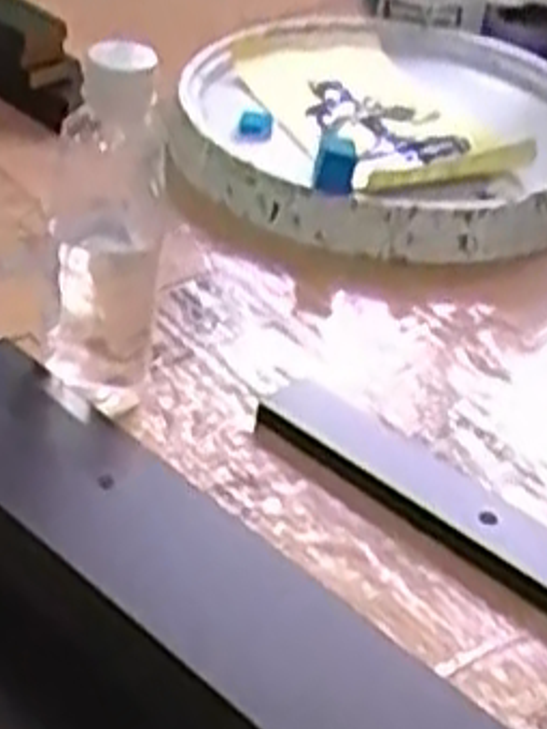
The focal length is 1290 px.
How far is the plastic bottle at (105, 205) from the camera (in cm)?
58.4
